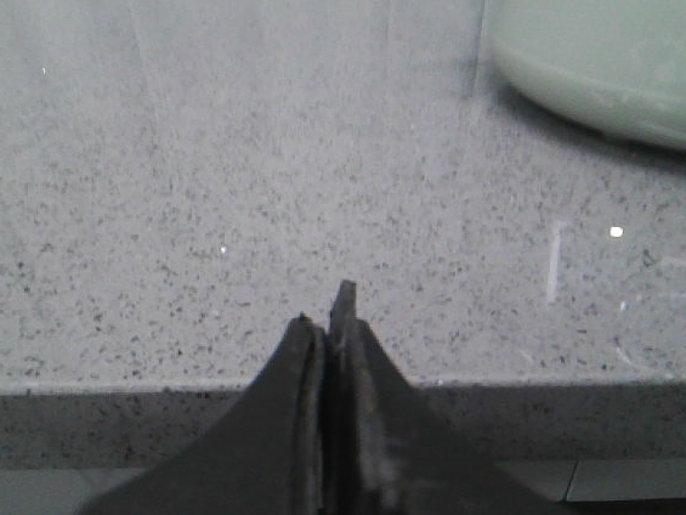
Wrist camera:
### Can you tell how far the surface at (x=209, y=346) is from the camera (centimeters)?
Relative to the camera, the surface at (x=209, y=346) sits at a depth of 19.1 centimeters.

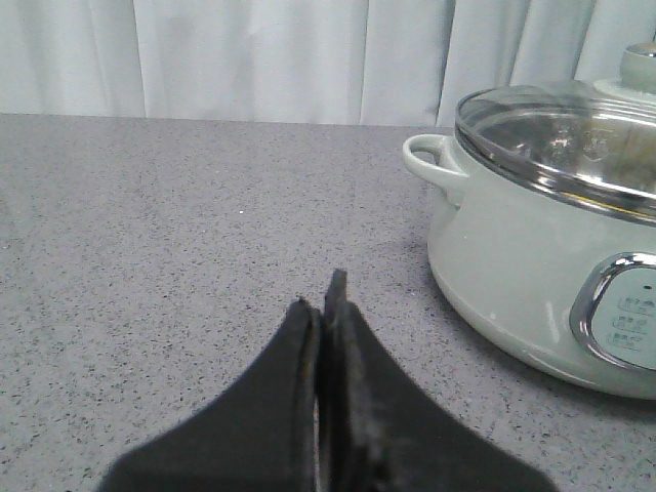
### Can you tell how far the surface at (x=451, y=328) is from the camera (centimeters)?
Relative to the camera, the surface at (x=451, y=328) sits at a depth of 37.5 centimeters.

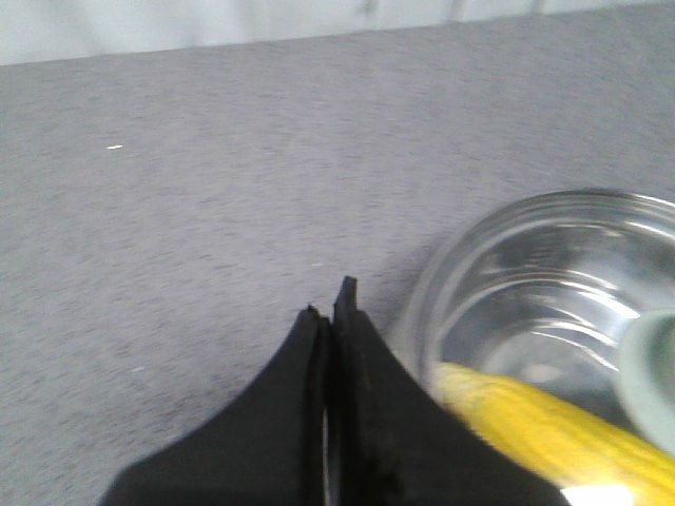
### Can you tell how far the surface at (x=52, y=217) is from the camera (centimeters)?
Relative to the camera, the surface at (x=52, y=217) sits at a depth of 43.7 centimeters.

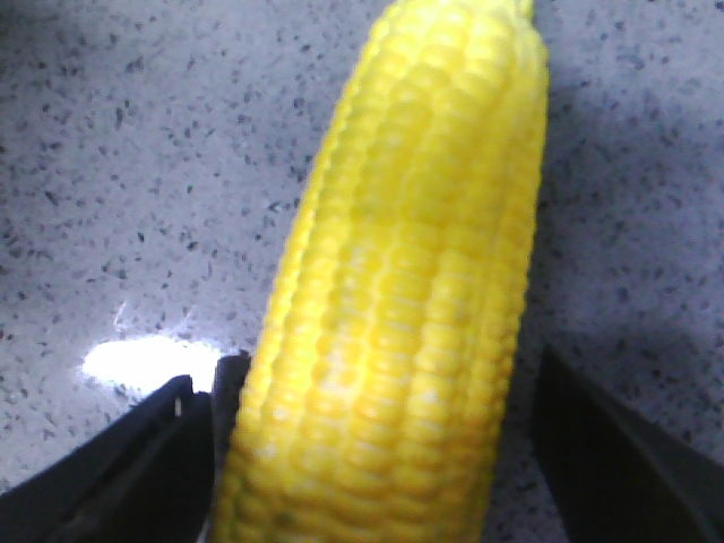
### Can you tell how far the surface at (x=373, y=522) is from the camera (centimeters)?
Relative to the camera, the surface at (x=373, y=522) sits at a depth of 8.3 centimeters.

